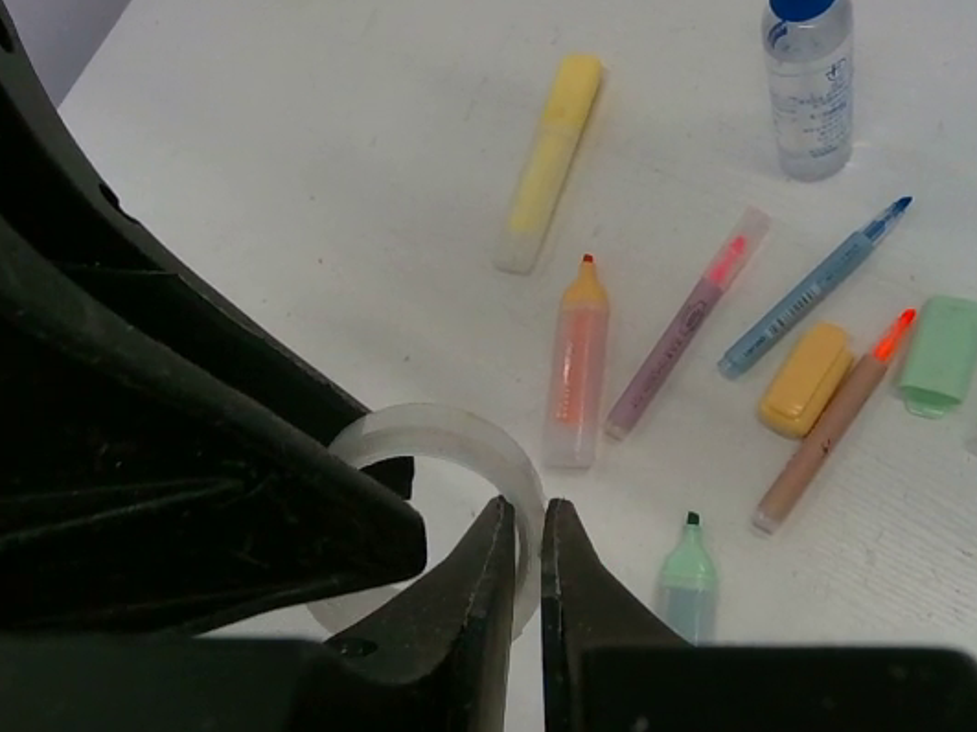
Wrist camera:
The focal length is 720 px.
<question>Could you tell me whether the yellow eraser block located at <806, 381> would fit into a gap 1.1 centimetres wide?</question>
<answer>no</answer>
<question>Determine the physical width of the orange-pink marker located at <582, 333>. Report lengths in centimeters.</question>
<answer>2.3 centimetres</answer>
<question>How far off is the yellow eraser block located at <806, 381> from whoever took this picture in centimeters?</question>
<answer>28.4 centimetres</answer>
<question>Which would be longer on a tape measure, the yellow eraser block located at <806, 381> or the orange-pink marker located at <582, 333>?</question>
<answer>the orange-pink marker</answer>
